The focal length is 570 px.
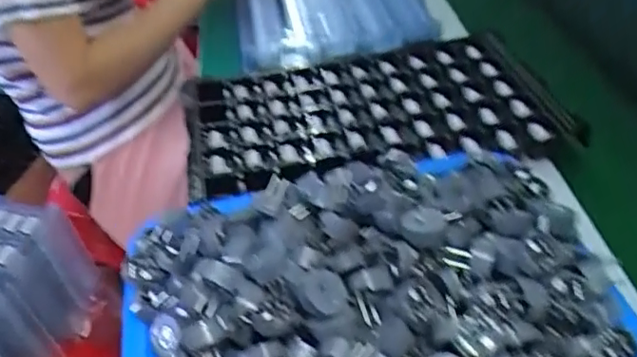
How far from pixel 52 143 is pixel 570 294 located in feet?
2.36

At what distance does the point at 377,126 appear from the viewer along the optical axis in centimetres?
53.4

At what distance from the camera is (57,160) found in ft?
2.74

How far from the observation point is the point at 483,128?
0.52 meters

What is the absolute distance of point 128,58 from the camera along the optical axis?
71.3cm

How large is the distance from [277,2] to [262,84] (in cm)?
23.5

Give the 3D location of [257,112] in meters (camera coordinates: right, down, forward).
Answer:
(-0.062, -0.067, 0.572)

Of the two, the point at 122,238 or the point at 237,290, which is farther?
the point at 122,238

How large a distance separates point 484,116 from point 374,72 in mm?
130

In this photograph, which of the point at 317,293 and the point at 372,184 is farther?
the point at 372,184

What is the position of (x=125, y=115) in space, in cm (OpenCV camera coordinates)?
(-26.5, -8.7, 78.0)

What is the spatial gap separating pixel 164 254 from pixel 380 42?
338 mm

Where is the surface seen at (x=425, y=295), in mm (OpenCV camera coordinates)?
(67, 74, 357)

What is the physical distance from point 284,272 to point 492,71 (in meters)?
0.34

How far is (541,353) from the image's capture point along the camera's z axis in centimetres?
33.7

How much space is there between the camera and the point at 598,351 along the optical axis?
332mm

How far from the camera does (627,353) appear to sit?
1.140 ft

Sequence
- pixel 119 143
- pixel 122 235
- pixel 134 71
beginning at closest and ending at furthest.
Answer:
pixel 134 71 → pixel 119 143 → pixel 122 235

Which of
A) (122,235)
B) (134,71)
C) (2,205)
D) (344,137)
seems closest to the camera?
(344,137)

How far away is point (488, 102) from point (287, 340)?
314 mm

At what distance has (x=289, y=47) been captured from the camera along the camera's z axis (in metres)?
0.61

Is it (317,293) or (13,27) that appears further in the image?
(13,27)

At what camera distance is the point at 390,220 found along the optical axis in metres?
0.39
